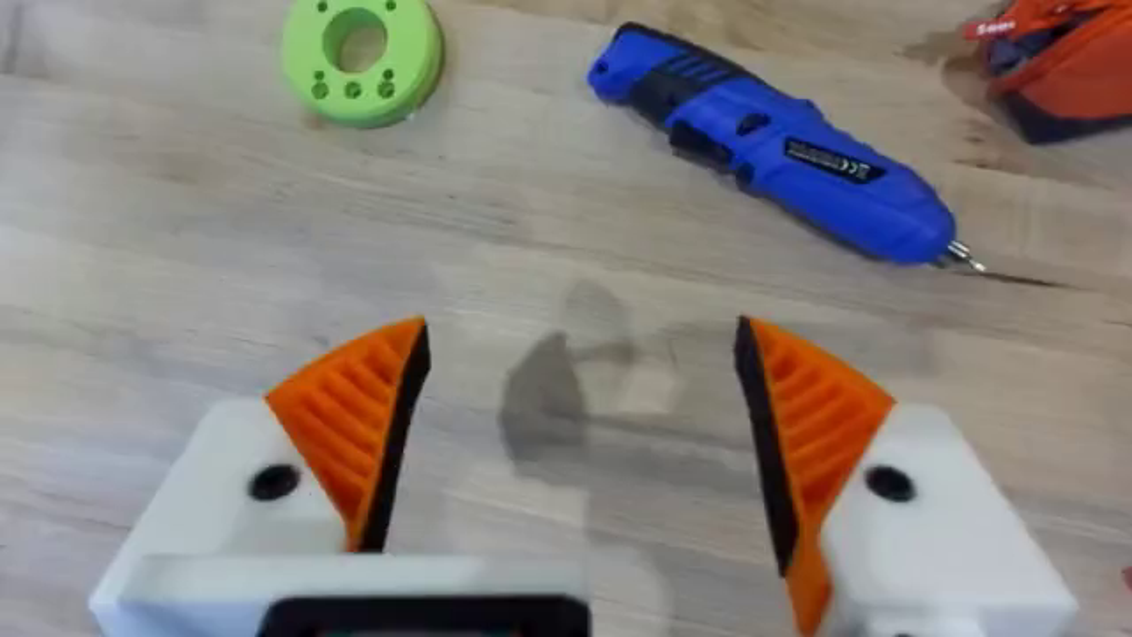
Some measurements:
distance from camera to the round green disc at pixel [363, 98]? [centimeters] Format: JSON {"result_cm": 36.1}
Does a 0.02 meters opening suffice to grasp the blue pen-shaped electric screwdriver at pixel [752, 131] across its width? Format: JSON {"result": false}
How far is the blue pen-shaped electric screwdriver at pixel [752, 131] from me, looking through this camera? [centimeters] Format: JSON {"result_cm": 32.6}
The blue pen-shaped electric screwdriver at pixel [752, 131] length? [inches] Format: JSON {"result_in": 8.8}
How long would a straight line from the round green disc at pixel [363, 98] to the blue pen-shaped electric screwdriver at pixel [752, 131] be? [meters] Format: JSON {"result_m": 0.212}
